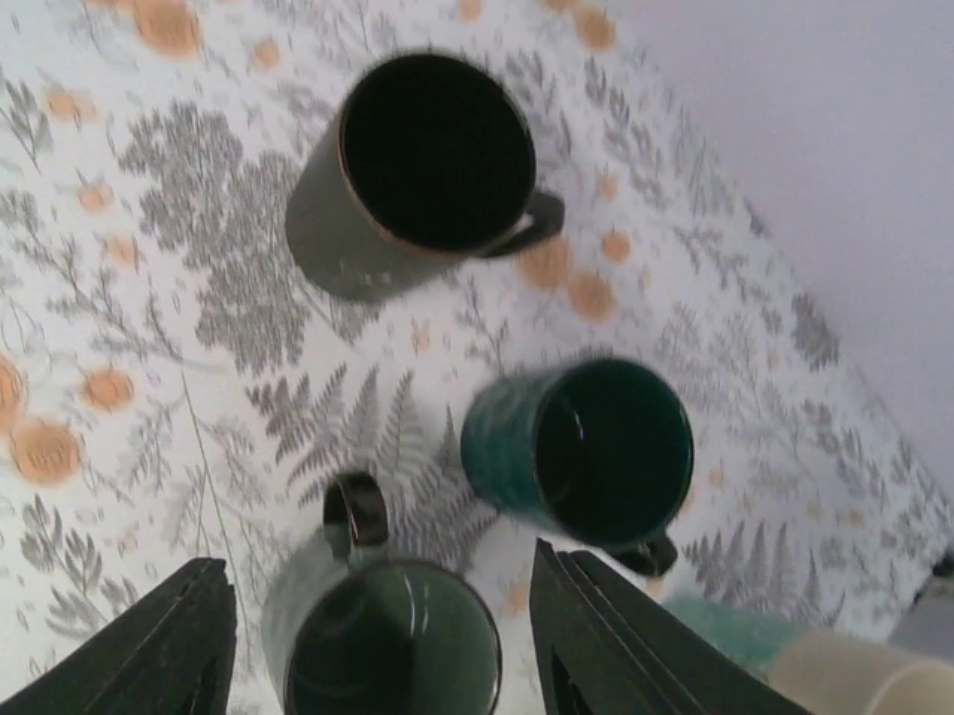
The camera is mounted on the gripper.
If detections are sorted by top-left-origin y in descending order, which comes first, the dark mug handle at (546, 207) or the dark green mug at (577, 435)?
the dark green mug
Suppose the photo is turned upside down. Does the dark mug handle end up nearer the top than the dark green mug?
no
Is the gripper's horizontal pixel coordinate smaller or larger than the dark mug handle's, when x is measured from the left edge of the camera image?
smaller
